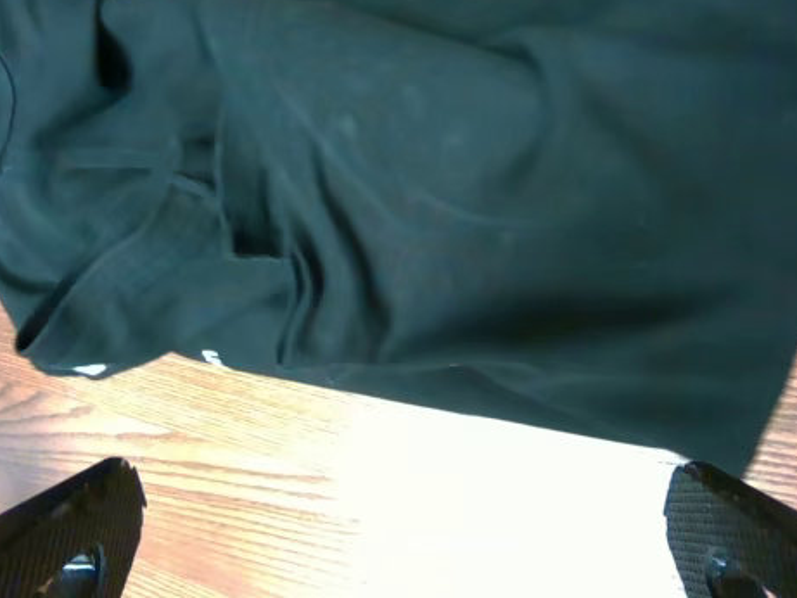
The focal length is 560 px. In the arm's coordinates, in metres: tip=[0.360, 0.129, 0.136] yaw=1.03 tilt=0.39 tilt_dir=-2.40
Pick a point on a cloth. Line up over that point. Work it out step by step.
Cloth: at (445, 192)
Where the gripper would land: (535, 271)
Error right in the image ≈ -0.035 m
Error up in the image ≈ 0.029 m
Image right, in the arm's axes = (cos(yaw), sin(yaw)) = (cos(1.03), sin(1.03)) = (0.515, 0.857)
Image up, in the arm's axes = (-sin(yaw), cos(yaw)) = (-0.857, 0.515)
Move = error right * image right + error up * image up = -0.035 * (0.515, 0.857) + 0.029 * (-0.857, 0.515) = (-0.043, -0.015) m
New position = tip + move = (0.360, 0.129) + (-0.043, -0.015) = (0.317, 0.114) m
Distance to move = sqrt((-0.043)^2 + (-0.015)^2) = 0.046 m
Lined up to begin with (within 0.02 m)? 0.046 >= 0.02, so no
